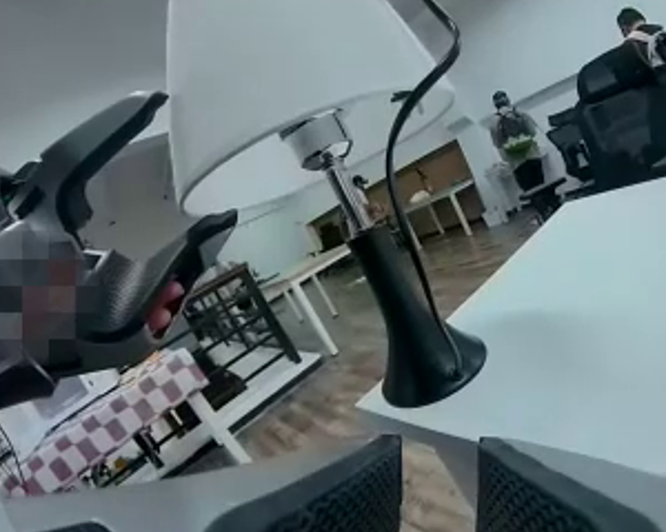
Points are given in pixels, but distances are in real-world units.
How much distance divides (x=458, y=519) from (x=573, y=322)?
3.054 feet

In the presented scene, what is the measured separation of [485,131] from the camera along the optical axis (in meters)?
3.836

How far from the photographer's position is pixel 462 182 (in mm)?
4321

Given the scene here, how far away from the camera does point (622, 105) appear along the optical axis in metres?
0.890

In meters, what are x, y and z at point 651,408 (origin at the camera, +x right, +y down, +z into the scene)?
(0.161, 0.078, 0.116)

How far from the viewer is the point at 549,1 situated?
97.67 inches

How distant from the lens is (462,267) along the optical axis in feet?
10.154

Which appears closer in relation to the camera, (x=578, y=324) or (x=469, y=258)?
(x=578, y=324)

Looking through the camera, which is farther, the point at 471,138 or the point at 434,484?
the point at 471,138

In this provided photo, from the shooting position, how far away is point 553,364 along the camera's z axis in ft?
0.651

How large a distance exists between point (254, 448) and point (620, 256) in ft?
7.213

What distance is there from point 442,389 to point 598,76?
4.647 feet

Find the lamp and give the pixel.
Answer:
(289, 27)

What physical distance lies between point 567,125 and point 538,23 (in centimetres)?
131.9

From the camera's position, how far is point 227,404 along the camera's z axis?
8.785 ft

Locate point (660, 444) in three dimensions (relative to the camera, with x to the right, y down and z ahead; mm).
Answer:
(148, 87, 97)

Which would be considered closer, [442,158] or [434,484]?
[434,484]

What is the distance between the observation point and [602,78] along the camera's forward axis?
3.020 ft
